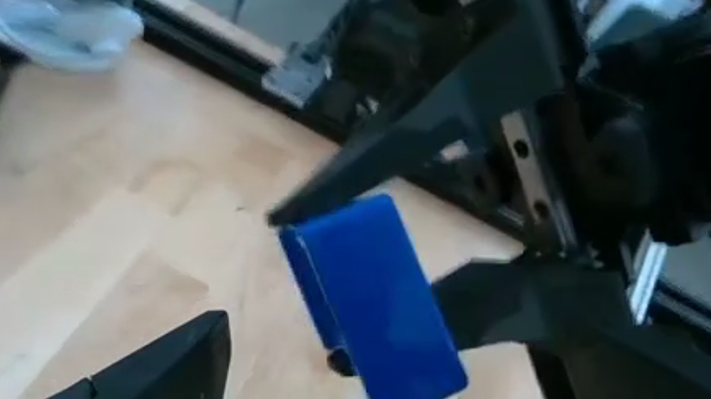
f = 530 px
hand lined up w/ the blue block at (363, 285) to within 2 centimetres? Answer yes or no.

Yes.

